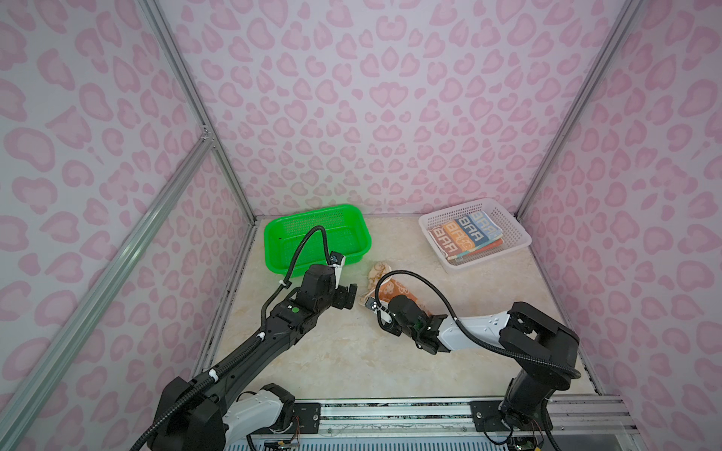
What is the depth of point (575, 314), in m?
0.949
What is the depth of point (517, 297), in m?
0.982
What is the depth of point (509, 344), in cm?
46.9
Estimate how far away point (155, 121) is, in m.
0.741
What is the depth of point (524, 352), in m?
0.459
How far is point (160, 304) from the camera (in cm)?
75.7
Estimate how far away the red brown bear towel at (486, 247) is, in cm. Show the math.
Edges: (470, 255), (503, 239)
Actual size ~ 14.8 cm
Size in pixels = sqrt((503 - 470)**2 + (255 - 239)**2) = 37 px
Focal length ~ 280 px
Distance from the camera = focal length * actual size / size in pixels = 280 * 14.8 / 37 = 112.0 cm
